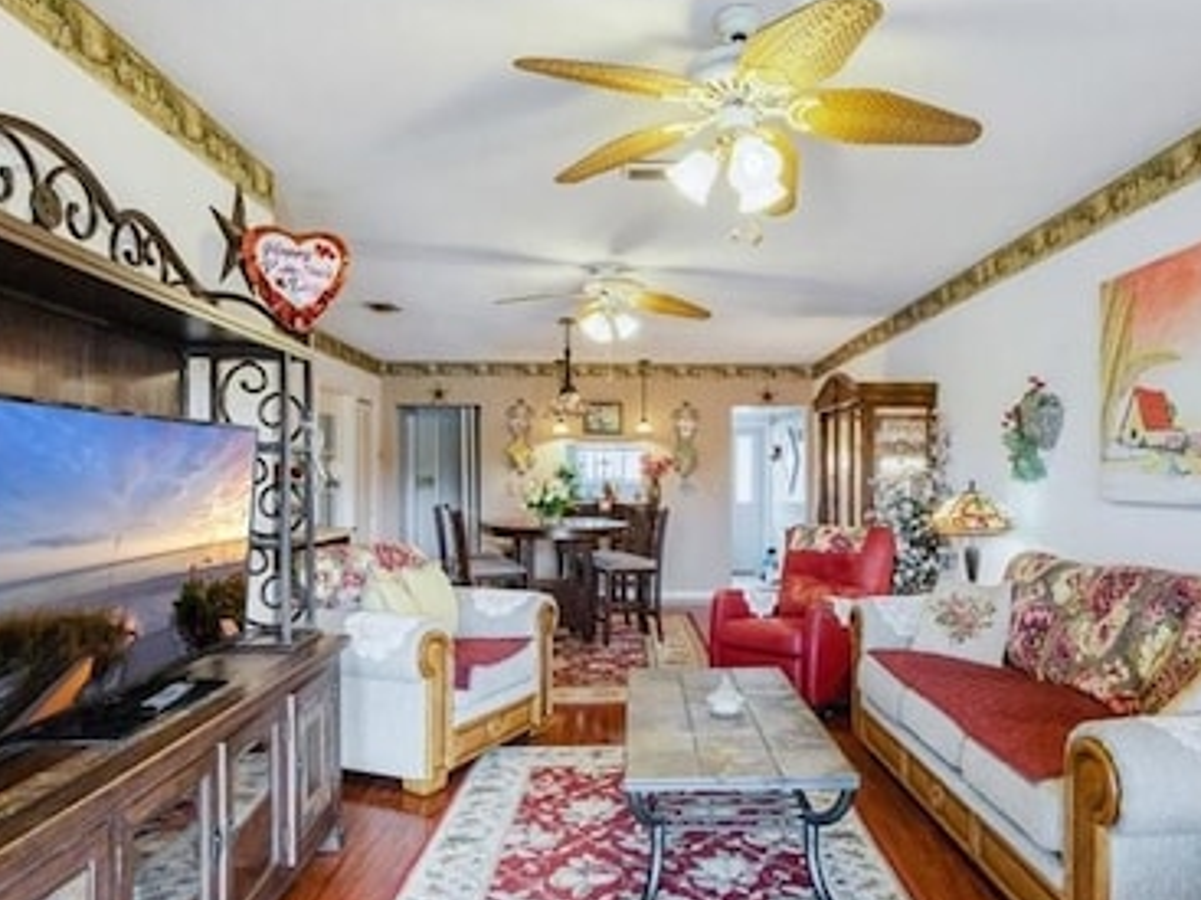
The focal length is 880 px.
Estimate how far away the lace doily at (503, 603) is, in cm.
450.4
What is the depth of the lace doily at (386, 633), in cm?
365.2
